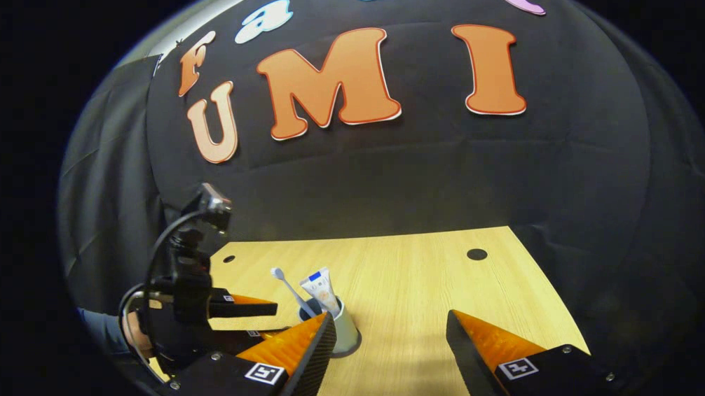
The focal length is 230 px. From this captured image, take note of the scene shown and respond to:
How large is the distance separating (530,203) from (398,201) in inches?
13.98

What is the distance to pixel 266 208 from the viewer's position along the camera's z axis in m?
0.750

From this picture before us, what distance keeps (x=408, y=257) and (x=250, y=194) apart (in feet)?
1.830

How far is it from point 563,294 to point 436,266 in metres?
0.458

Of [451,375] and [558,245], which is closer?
[451,375]

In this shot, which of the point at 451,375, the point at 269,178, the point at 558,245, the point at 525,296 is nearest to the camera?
the point at 451,375

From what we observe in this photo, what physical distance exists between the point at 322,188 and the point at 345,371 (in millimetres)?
510

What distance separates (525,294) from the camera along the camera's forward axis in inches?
11.76

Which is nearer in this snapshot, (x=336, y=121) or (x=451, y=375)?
(x=451, y=375)

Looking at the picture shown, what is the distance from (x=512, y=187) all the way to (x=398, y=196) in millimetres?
295

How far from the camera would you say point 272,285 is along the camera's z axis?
0.554 meters

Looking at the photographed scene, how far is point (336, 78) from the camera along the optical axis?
0.461 metres

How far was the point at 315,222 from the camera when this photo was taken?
71.9 centimetres

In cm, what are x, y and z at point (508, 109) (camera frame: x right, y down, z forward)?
(31.5, -23.4, 37.9)

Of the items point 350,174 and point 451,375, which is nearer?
point 451,375

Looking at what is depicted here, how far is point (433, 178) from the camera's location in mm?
529

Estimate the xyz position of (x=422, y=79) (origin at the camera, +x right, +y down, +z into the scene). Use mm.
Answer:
(133, -290, 412)

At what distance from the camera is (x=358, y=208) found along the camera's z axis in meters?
0.643

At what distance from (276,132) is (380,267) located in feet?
1.587

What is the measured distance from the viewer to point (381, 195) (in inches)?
23.59

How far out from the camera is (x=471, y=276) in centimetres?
40.4

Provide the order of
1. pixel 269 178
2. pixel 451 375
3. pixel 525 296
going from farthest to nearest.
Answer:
1. pixel 269 178
2. pixel 525 296
3. pixel 451 375

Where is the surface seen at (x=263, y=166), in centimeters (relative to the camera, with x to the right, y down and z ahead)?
(-26.8, -11.8, 65.9)
